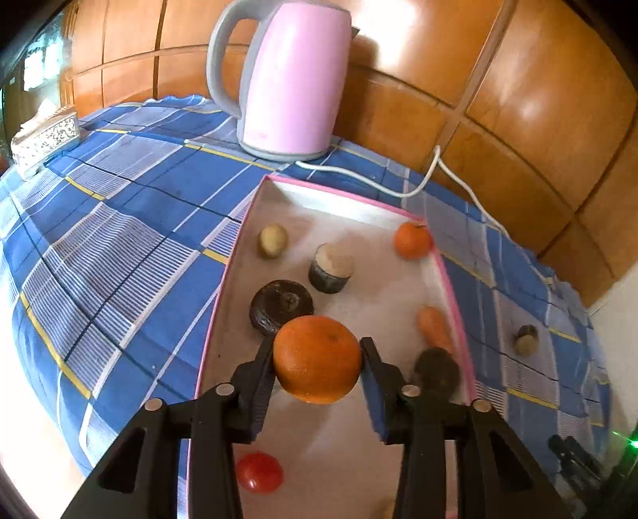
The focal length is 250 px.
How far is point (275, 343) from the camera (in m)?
0.099
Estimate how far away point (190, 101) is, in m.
0.428
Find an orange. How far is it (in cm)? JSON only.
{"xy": [317, 359], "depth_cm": 8.8}
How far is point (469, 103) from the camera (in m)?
0.294
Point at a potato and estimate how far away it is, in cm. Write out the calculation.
Pixel: (273, 240)
Edge pixels: (272, 224), (272, 258)
Apparent size = 258 − 224 = 34 px
Real size ≈ 2.7 cm
Distance = focal length × real size / apparent size = 250 × 2.7 / 34 = 19.9 cm
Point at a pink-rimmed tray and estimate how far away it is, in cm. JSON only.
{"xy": [351, 198], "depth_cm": 24.4}
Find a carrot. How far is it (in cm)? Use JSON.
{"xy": [435, 325], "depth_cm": 18.4}
